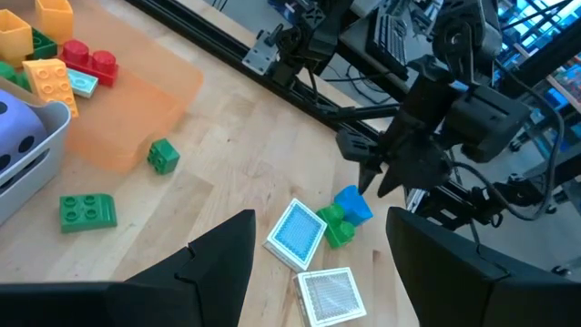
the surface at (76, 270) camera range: 274 millimetres
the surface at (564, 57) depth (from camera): 469 millimetres
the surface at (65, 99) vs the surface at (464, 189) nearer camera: the surface at (65, 99)
